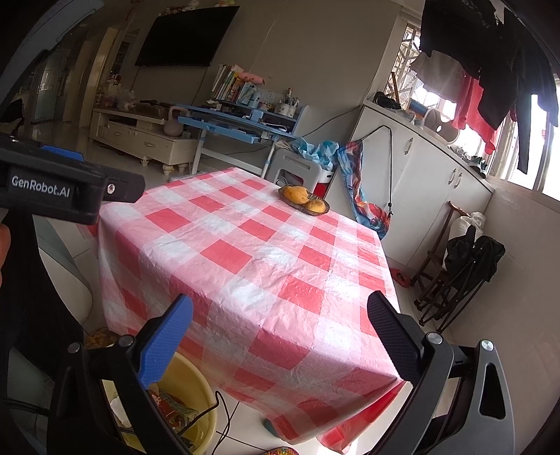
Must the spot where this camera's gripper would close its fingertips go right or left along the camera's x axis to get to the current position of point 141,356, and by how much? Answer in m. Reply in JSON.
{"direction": "left", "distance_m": 0.051}

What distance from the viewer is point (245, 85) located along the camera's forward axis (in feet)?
4.37

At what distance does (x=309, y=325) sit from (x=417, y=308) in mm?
1331

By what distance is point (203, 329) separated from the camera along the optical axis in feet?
0.76

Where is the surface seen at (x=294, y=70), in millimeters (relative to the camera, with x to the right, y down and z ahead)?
(111, -1265, 1300)

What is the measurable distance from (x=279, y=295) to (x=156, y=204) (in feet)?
0.82

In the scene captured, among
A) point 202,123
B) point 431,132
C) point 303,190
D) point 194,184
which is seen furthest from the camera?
point 431,132

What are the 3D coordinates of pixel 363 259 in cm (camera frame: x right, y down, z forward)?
(17.4, 5.2, 42.6)

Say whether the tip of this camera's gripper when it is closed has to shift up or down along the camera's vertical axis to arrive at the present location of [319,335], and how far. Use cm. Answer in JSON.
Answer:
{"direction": "down", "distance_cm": 7.3}

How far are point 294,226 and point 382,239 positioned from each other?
118.4 centimetres

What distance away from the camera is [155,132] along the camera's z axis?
4.566ft

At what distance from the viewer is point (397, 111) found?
1.12 metres

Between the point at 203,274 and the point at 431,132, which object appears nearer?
the point at 203,274

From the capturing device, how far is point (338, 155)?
1234mm

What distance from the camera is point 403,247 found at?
1.38m

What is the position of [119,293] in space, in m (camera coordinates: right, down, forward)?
(-0.280, 0.102, 0.286)

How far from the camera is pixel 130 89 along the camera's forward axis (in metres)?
1.65

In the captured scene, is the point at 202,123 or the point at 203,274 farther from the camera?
the point at 202,123

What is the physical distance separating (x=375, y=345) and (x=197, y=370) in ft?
0.87

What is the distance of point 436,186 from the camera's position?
1.16 metres

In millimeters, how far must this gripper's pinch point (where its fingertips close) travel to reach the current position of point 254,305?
106

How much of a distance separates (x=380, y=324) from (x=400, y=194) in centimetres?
141.3

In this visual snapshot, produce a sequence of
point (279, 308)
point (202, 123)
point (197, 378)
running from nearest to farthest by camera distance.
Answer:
1. point (279, 308)
2. point (197, 378)
3. point (202, 123)

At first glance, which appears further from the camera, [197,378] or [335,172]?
[335,172]

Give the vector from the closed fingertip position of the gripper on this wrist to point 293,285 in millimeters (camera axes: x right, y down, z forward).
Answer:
(17, 30, 152)

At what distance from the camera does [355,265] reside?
1.283 feet

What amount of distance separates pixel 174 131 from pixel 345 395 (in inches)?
70.93
